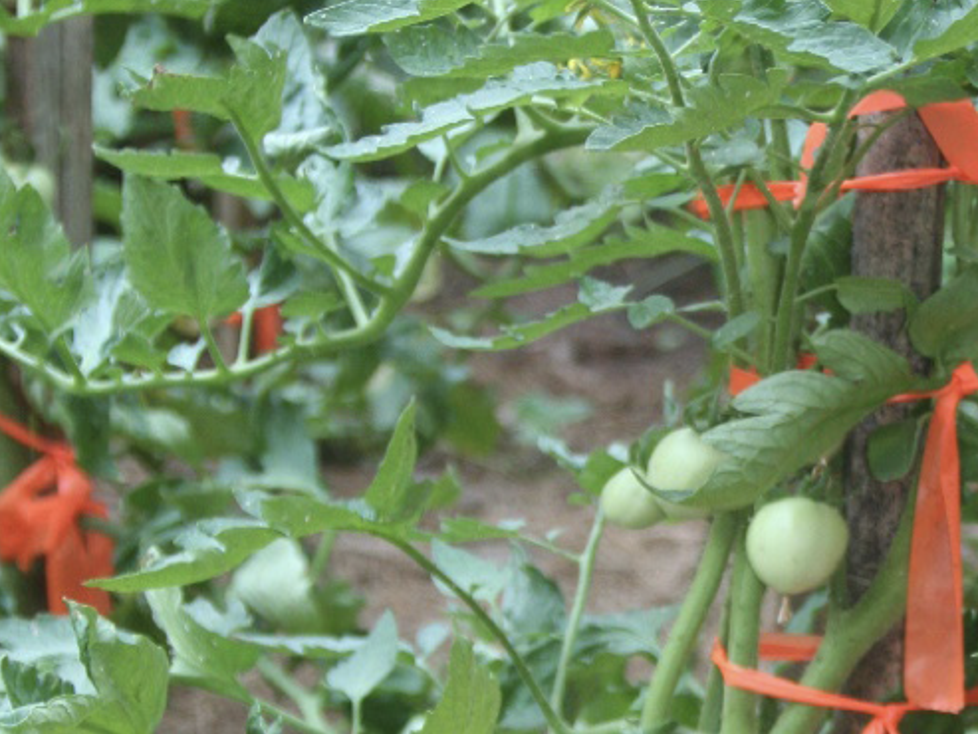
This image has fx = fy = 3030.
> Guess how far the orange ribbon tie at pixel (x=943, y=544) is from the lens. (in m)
1.23 m
